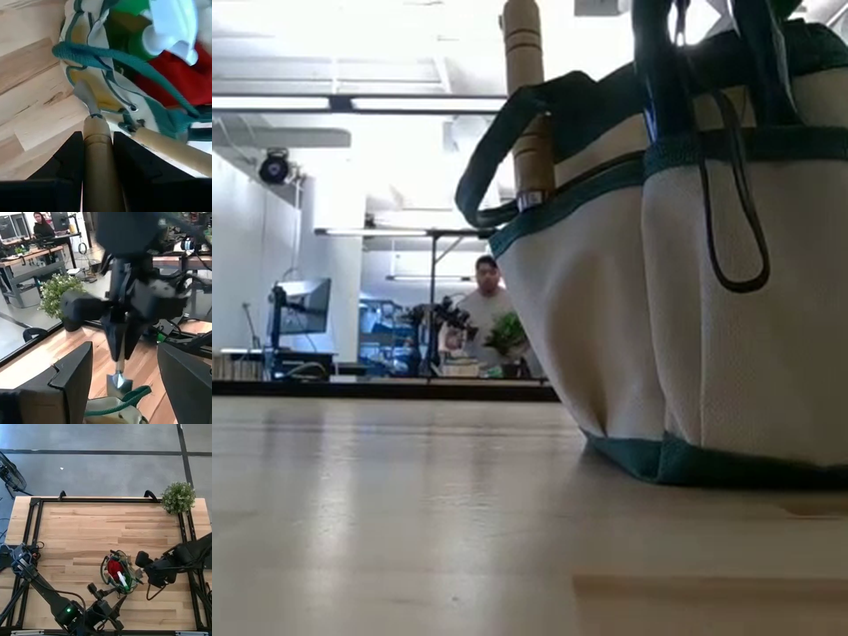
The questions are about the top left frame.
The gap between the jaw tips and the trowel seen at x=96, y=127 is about 9 millimeters.
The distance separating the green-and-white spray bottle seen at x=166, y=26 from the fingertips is 106 millimeters.
